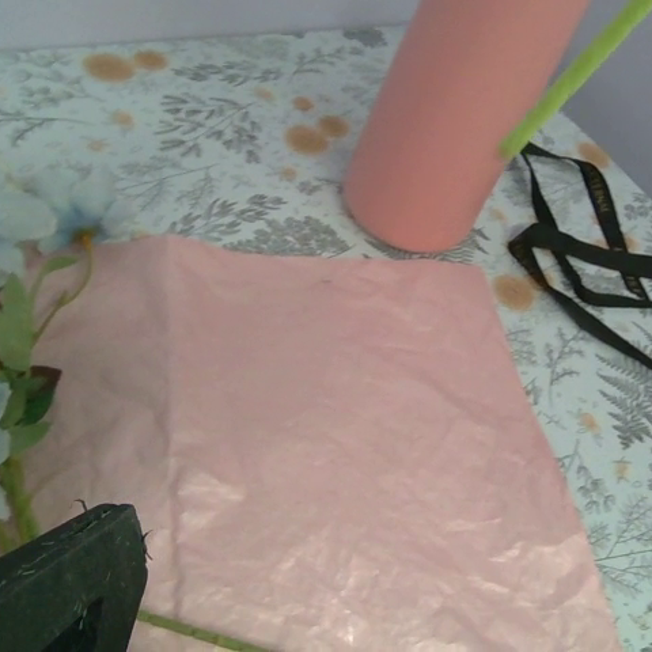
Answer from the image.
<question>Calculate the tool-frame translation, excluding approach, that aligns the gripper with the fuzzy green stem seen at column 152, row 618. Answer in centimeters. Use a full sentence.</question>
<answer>To center the fuzzy green stem seen at column 152, row 618 on the tool axis, the gripper moves 13.3 cm left and 18.8 cm down.</answer>
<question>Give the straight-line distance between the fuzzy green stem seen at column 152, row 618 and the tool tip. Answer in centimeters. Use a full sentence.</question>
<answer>The fuzzy green stem seen at column 152, row 618 is located 26.6 cm from the end effector's fingertips.</answer>
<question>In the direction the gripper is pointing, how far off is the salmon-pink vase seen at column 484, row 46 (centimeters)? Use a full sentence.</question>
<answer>The forward distance from the fingertips along the gripper's axis to the salmon-pink vase seen at column 484, row 46 is 33.5 cm.</answer>
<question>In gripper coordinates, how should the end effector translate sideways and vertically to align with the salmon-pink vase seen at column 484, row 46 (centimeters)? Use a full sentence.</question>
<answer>The in-plane displacement from the gripper axis to the salmon-pink vase seen at column 484, row 46 amounts to 4.1 cm right and 7.4 cm up.</answer>
